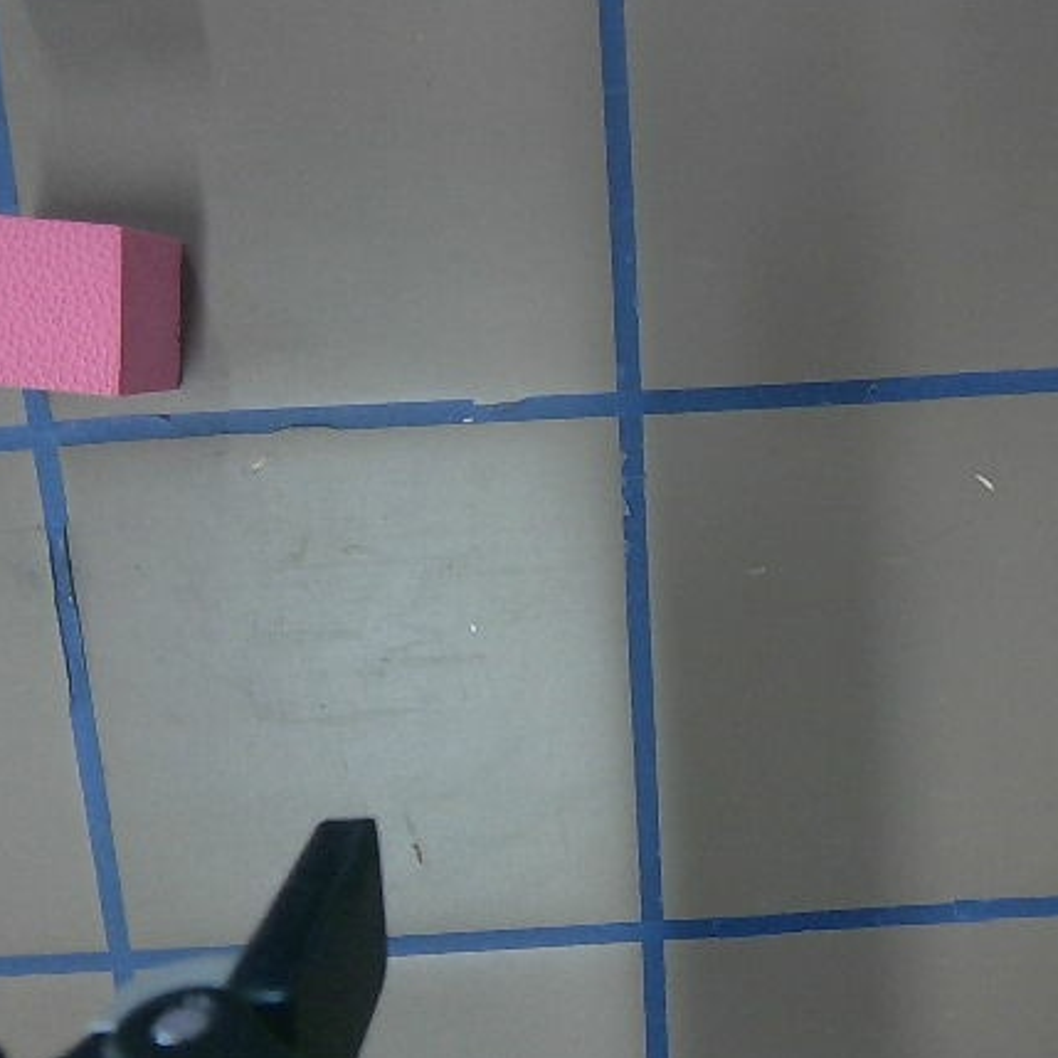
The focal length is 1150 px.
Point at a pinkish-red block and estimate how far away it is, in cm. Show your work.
Pixel: (65, 307)
Edges: (57, 393), (70, 221)
Size in pixels = sqrt((70 - 57)^2 + (393 - 221)^2) = 172 px
Actual size: about 6.0 cm
Depth = focal length * actual size / size in pixels = 1150 * 6.0 / 172 = 40.1 cm
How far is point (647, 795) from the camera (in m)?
0.509
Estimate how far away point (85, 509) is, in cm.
47.6
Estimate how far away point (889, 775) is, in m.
0.511
